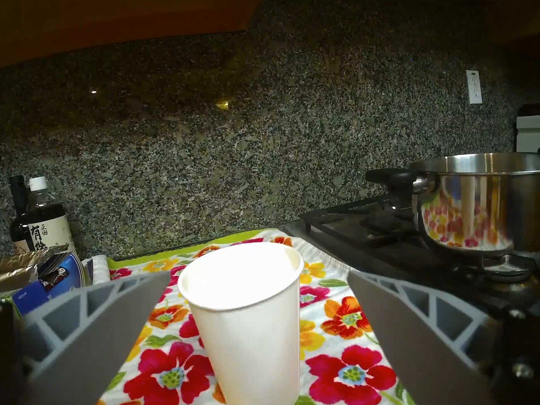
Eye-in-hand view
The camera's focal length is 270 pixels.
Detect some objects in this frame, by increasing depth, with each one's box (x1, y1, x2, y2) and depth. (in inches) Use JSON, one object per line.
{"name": "soy sauce bottle", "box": [26, 176, 75, 252], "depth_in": 16.9}
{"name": "dark glass bottle", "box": [8, 175, 33, 254], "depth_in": 17.5}
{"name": "white wall outlet", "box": [466, 70, 482, 104], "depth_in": 31.3}

